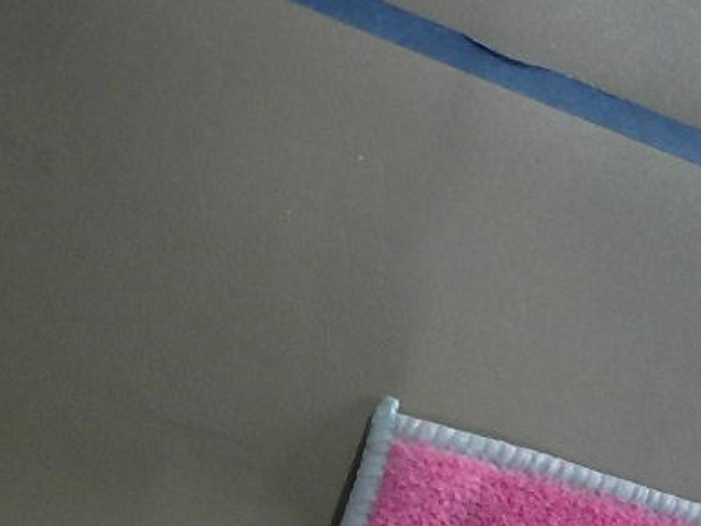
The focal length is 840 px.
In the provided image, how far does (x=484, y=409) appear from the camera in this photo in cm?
21.7

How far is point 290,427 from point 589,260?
92mm

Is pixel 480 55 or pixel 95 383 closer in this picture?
pixel 95 383

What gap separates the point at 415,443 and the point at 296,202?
0.225 feet

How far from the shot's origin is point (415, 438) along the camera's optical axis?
0.213 meters

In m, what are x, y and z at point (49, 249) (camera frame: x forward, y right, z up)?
(0.209, -0.072, 0.003)

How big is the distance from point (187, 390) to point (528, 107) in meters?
0.117

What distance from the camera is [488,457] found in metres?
0.214

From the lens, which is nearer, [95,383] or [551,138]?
[95,383]

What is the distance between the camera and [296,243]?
0.217 m

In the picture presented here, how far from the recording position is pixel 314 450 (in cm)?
21.1

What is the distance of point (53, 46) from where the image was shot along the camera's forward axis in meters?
0.215

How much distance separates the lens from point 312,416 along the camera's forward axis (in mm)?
212

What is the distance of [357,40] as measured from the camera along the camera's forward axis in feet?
0.740

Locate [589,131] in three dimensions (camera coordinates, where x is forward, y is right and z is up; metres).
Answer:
(0.231, 0.067, 0.037)

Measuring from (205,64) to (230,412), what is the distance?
8.8 centimetres

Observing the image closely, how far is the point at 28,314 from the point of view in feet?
0.677

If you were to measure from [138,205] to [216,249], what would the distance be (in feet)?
0.071

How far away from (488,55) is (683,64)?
5.9 centimetres

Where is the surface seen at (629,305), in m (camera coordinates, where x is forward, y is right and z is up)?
(0.227, 0.077, -0.012)
